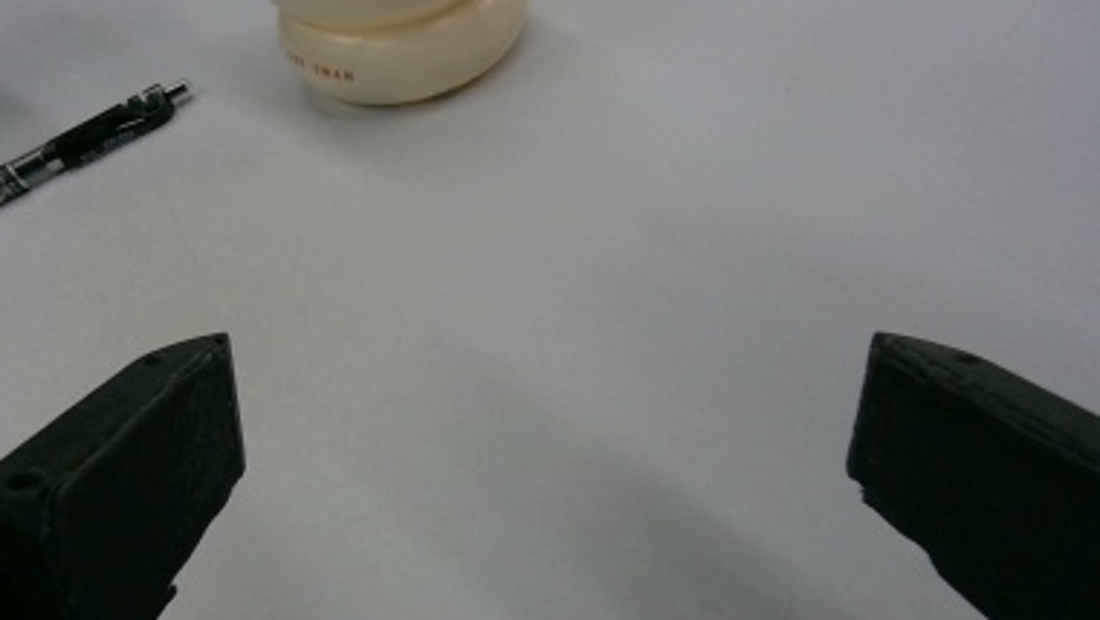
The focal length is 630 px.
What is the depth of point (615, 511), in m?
0.143
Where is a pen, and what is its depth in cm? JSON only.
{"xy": [15, 172], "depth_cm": 24.6}
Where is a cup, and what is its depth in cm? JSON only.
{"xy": [395, 30], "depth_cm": 21.7}
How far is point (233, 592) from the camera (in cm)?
14.4
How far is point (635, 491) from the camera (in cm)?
14.4
